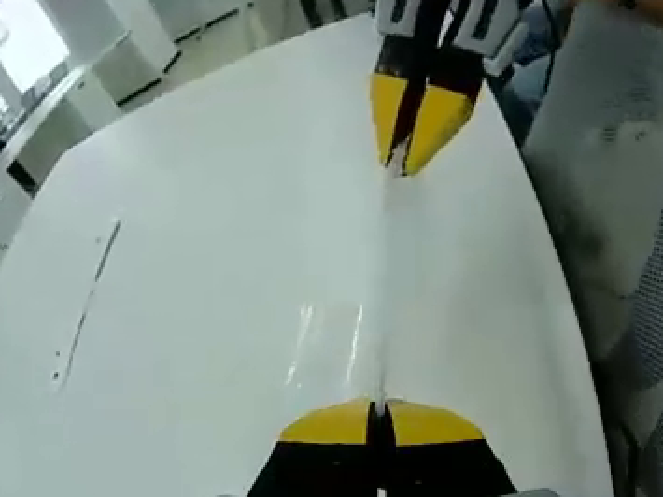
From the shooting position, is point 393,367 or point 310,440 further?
point 393,367

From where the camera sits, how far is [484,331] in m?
0.267

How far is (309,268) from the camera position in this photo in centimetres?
36.9

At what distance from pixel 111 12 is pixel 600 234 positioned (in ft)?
13.694

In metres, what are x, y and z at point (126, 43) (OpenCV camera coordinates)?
(-2.038, -1.885, 3.056)

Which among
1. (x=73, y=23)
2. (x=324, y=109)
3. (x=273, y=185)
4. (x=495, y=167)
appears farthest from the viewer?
(x=73, y=23)

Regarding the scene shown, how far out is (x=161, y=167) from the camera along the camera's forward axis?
632 millimetres

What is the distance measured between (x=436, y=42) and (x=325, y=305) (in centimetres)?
22.8

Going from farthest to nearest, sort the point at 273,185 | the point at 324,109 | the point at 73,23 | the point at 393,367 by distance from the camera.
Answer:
the point at 73,23, the point at 324,109, the point at 273,185, the point at 393,367

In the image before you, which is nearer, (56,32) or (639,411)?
(639,411)

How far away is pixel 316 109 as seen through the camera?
531mm

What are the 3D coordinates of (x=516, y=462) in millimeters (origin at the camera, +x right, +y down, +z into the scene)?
(113, 140, 206)

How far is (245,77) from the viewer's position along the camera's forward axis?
0.716 metres

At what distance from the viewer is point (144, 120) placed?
2.733ft

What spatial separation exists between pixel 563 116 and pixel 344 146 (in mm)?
251

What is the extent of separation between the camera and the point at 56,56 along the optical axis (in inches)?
128.67

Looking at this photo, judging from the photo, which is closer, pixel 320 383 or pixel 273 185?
pixel 320 383

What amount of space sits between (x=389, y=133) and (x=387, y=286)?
0.158m

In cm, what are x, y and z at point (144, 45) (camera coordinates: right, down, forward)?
(-192.6, -194.9, 325.4)

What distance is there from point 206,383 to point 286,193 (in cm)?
22.6

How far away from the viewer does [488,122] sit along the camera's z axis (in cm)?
38.5

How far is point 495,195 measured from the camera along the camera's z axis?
329mm

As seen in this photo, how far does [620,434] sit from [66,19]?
15.275ft
